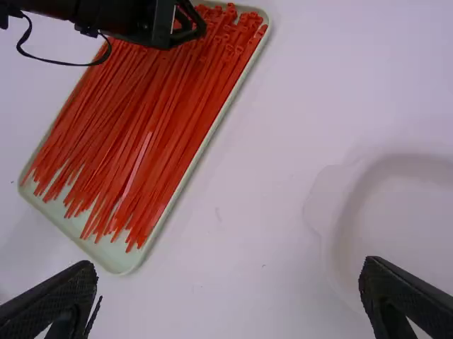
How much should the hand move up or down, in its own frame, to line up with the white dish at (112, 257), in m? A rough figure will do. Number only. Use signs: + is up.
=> -0.16
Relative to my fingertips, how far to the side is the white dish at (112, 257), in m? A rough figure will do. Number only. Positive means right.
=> -0.14
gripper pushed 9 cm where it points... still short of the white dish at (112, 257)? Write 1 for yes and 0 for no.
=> 1
